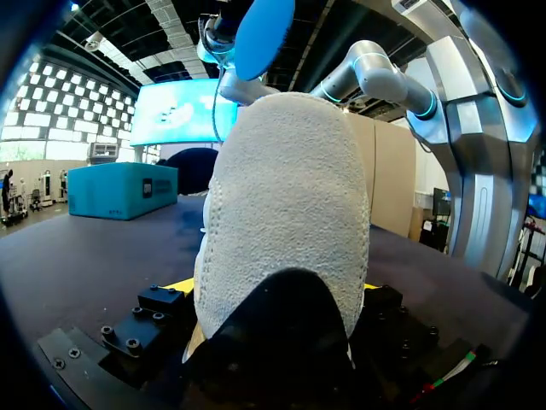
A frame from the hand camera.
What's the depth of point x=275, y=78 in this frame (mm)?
4687
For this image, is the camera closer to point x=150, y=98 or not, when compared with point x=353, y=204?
Nope
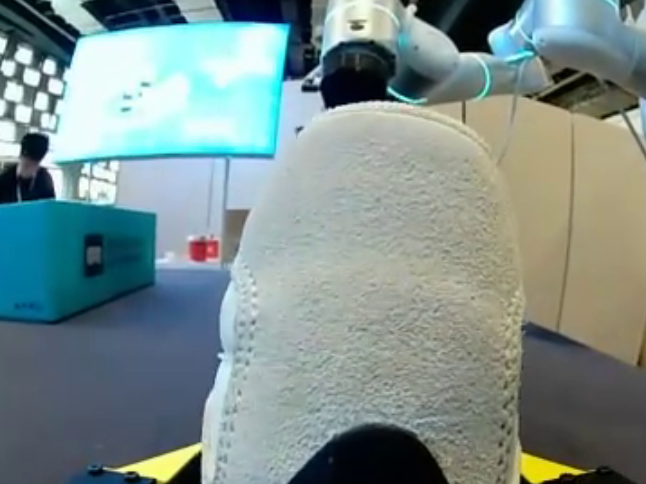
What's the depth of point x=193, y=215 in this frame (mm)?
2485
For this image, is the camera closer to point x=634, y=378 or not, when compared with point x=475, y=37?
Yep
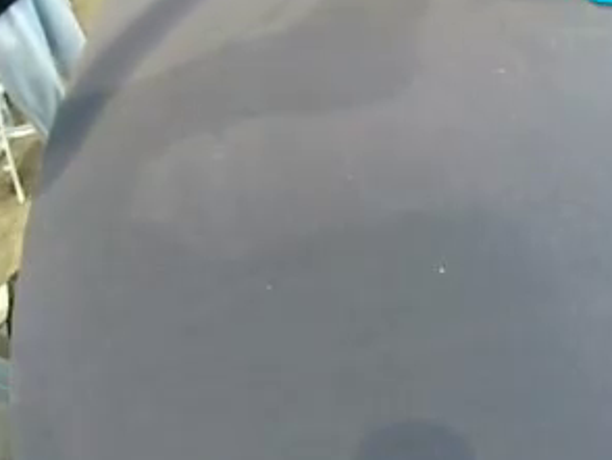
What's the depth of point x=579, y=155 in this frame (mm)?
281
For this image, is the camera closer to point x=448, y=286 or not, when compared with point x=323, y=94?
Yep
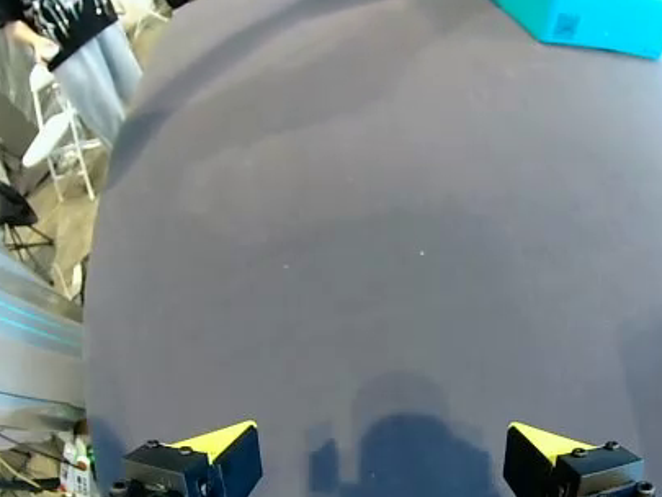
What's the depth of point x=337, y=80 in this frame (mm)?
382
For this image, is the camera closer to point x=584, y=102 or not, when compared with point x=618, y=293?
Nope
